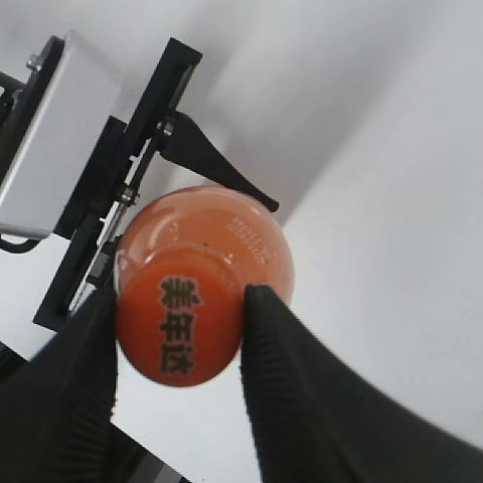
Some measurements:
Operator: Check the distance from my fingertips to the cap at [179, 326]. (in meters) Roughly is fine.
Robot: roughly 0.01 m
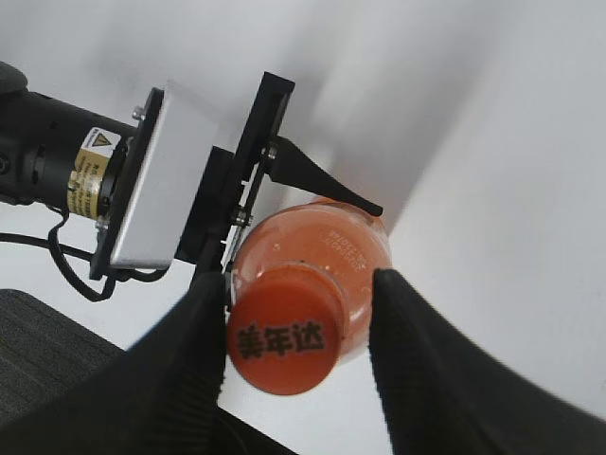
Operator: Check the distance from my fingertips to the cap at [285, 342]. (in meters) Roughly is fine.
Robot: roughly 0.01 m
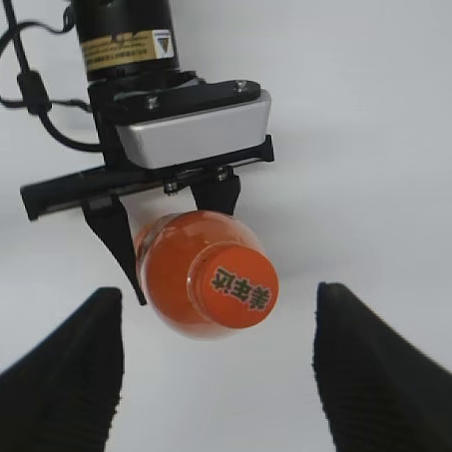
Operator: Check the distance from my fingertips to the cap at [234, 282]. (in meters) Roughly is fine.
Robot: roughly 0.05 m
